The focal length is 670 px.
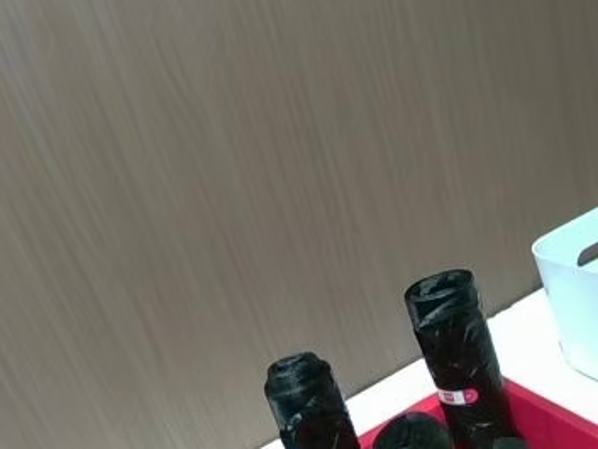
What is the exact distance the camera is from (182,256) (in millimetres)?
557

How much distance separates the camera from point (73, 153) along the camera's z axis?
511 mm

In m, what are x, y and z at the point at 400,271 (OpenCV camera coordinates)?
(0.100, 0.047, 0.650)

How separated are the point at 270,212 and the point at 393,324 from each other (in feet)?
0.578

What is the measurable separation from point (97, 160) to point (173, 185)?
0.203ft

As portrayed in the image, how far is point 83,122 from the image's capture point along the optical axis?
0.511 m

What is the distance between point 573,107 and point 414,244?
0.788 ft

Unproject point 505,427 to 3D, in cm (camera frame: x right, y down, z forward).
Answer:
(14.0, 13.7, 43.9)

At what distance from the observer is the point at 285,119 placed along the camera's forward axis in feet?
1.891

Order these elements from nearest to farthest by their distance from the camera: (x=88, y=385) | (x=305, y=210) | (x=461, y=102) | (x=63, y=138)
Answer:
(x=63, y=138) < (x=88, y=385) < (x=305, y=210) < (x=461, y=102)

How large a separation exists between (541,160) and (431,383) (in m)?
0.268

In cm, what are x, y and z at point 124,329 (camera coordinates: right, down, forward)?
(-14.1, 8.6, 54.6)

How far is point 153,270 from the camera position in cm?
54.9

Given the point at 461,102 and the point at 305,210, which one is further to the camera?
the point at 461,102

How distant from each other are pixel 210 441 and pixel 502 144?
1.333ft

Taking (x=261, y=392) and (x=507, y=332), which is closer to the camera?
(x=261, y=392)

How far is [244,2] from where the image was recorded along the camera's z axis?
54.7 cm

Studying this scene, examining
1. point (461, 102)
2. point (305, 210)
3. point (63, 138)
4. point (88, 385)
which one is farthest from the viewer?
point (461, 102)

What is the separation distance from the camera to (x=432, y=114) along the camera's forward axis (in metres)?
0.636

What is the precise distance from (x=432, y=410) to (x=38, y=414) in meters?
0.307

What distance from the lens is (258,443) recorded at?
24.11 inches

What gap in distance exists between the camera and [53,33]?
0.494 meters

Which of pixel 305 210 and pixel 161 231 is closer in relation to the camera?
pixel 161 231
